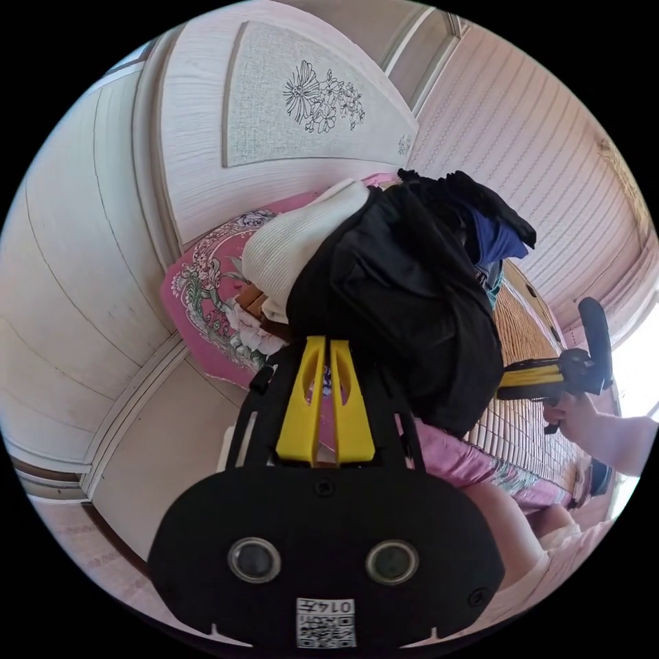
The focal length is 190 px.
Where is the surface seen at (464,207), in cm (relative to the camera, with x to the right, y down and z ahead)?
(31.9, -30.5, 33.6)

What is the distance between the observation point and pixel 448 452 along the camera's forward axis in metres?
0.284

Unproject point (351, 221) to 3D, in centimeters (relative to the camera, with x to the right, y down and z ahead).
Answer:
(2.7, -15.1, 23.1)

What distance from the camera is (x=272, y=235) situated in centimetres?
19.1

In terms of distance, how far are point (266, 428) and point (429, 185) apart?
2.124 ft

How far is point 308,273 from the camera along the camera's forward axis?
180 mm

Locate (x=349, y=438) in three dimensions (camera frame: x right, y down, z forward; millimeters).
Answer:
(6, 38, 65)

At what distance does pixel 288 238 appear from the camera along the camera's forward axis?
0.637 ft

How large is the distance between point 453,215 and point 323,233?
0.364 m

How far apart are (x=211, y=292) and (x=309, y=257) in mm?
241

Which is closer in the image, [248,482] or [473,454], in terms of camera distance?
[248,482]

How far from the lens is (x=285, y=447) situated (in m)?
0.061

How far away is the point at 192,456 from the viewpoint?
1.613 ft

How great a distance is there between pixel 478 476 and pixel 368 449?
0.458 metres

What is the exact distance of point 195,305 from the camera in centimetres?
33.0

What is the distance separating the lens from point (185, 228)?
305mm

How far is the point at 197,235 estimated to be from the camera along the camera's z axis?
1.112 feet

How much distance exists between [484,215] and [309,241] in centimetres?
45.9

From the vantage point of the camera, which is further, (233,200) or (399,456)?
(233,200)

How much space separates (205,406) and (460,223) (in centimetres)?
96.7

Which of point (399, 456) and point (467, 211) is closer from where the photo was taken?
point (399, 456)

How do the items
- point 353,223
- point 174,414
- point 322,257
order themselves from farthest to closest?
1. point 174,414
2. point 353,223
3. point 322,257

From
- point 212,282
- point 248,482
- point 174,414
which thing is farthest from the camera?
point 174,414
